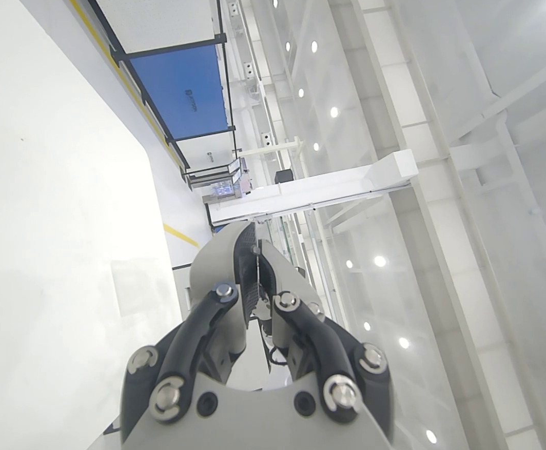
Query: closer to camera: the surface at <161, 286> or the surface at <358, 54>? Answer in JSON.
Result: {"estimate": "surface at <161, 286>"}
Query: closer to camera: the surface at <31, 370> or the surface at <441, 29>? Answer in JSON.
Result: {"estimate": "surface at <31, 370>"}
Query: closer to camera: the surface at <482, 261> or the surface at <334, 301>? Answer in JSON.
Result: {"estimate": "surface at <482, 261>"}
Query: The surface at <161, 286> to the surface at <358, 54>, how far? (Unit: feet) A rough figure will do. Answer in JSON.
Result: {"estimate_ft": 16}
Query: If I'm looking through this camera, how far away is the surface at <370, 127>? (Unit: feet) A rough figure will do. Answer in JSON.
Result: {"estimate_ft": 13}
Query: Quick check: how far is the surface at <441, 29> from the surface at <31, 370>? (Unit: feet) A rough figure will do. Answer in JSON.
Result: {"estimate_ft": 16}
